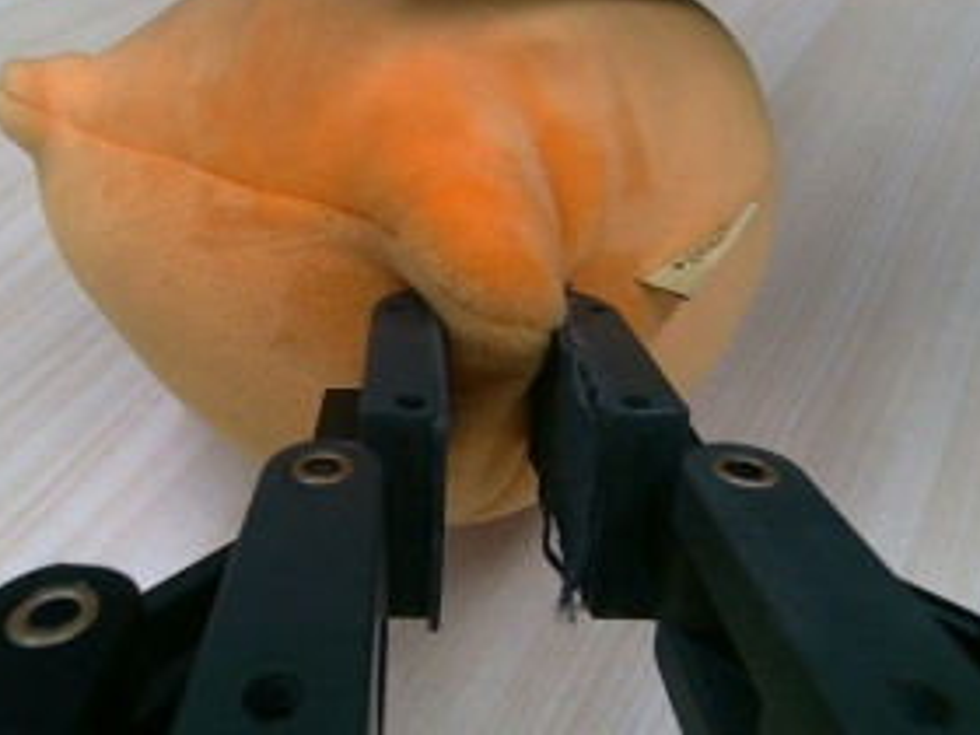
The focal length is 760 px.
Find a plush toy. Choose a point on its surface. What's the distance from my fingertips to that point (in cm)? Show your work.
Where the fingertips would meet: at (492, 358), depth ≈ 11.2 cm
Plush toy: at (376, 127), depth ≈ 9.9 cm
Ahead = object depth - fingertip depth = 9.9 - 11.2 = -1.3 cm
Right of the fingertips ≈ -1.6 cm
Down from the fingertips ≈ -3.1 cm
Straight-line distance = √(ahead² + right² + down²) = √((-1.3)² + (-1.6)² + (-3.1)²) = 3.7 cm
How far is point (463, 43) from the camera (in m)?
0.105
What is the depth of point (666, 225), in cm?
10.8
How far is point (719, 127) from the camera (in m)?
0.116
